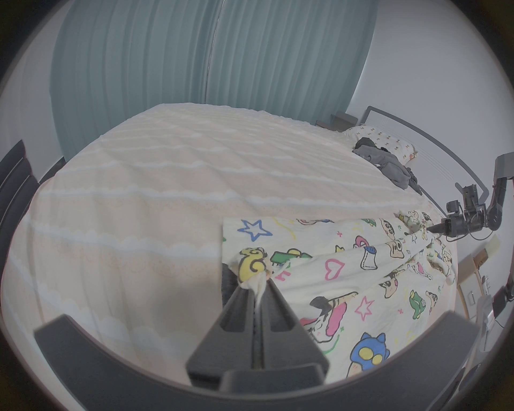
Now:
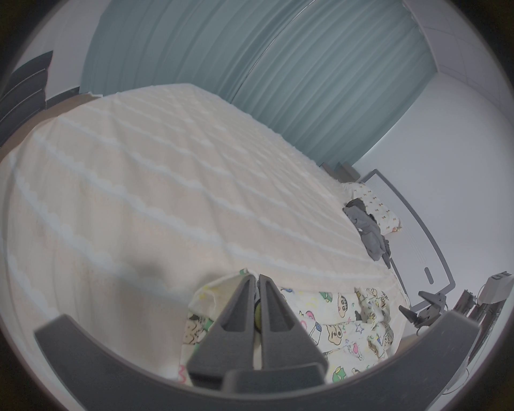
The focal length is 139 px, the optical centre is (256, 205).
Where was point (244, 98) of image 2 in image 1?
[215, 95]
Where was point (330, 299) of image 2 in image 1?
[374, 224]
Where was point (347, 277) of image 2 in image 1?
[382, 205]
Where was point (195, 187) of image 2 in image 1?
[199, 166]
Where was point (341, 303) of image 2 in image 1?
[386, 227]
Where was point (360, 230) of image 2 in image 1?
[377, 165]
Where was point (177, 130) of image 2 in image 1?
[166, 136]
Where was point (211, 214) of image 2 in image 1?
[221, 179]
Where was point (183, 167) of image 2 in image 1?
[183, 156]
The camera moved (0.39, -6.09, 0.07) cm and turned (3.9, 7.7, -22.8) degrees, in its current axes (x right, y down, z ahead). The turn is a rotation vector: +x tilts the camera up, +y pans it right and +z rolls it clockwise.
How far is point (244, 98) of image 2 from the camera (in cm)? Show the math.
In image 1: (215, 95)
Lens distortion: too large to triangulate
Depth by eye ≈ 101.9 cm
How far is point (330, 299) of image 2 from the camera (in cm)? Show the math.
In image 1: (374, 224)
Lens distortion: too large to triangulate
Depth by eye ≈ 21.1 cm
